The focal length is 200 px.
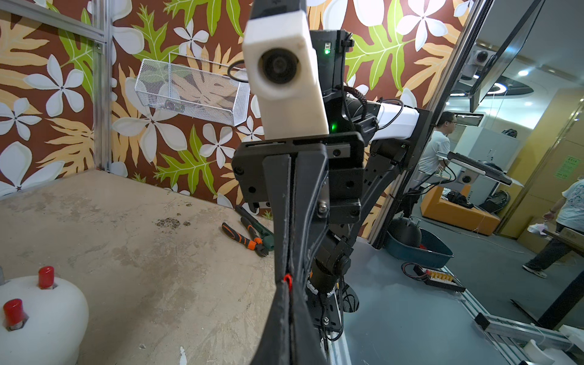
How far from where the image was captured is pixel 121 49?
0.638 m

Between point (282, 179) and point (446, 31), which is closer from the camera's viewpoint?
point (282, 179)

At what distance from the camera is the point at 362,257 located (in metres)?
0.682

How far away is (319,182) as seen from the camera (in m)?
0.126

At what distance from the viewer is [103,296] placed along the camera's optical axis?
1.137ft

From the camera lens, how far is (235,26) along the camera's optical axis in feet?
1.964

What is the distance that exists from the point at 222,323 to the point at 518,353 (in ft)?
2.387

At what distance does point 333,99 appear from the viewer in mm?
227

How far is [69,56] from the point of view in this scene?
55.6 cm

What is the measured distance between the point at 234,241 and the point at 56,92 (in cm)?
60.8

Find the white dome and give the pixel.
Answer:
(44,312)

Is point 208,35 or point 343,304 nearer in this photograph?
point 343,304

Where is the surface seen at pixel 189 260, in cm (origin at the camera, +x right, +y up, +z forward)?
(-23.0, -17.5, 46.7)

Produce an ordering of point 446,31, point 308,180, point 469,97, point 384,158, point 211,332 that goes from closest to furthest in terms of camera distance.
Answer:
point 308,180, point 211,332, point 384,158, point 469,97, point 446,31

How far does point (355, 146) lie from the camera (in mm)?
153

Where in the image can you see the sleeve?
[287,279]

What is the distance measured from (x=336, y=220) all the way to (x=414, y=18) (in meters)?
0.660

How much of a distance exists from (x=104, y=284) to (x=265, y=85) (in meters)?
0.460

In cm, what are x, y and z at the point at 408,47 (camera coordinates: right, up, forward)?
(33.7, 34.9, 57.9)
